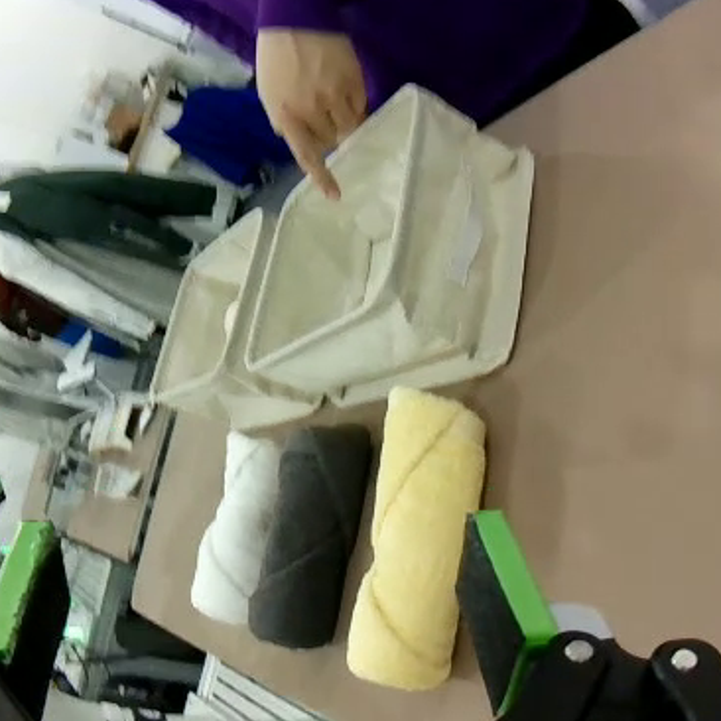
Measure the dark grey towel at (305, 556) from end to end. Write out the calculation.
Physical span ≈ 20.5 cm
Edge pixels: (287, 644), (333, 429)
Span in the image = √((333 − 287)² + (644 − 429)²) = 220 px
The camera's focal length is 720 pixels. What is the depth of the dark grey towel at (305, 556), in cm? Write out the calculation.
Depth = focal length × physical span / span in the image = 720 × 20.5 / 220 = 67.1 cm
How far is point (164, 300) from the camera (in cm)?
210.8
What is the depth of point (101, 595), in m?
2.052
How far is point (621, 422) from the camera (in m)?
0.431
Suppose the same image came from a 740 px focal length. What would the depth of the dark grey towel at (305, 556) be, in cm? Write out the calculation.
Depth = focal length × physical span / span in the image = 740 × 20.5 / 220 = 69.0 cm
